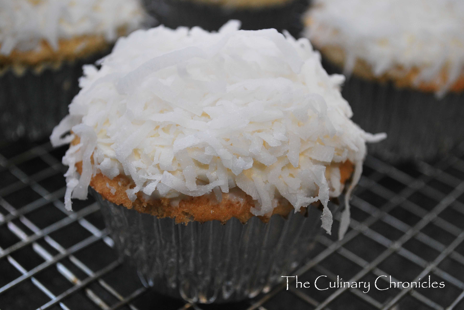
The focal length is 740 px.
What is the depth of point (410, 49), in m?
0.272
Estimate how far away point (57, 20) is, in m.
0.259
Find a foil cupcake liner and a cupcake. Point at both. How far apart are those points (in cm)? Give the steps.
Foil cupcake liner: pixel (211, 252), depth ~ 20.9 cm
Cupcake: pixel (213, 155), depth ~ 19.0 cm
Offset across the image ~ 2.7 cm
Depth offset = 20.9 - 19.0 = 1.9 cm
Straight-line distance = sqrt(offset across the image**2 + depth offset**2) = sqrt(2.7**2 + 1.9**2) = 3.3 cm
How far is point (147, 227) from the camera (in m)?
0.206
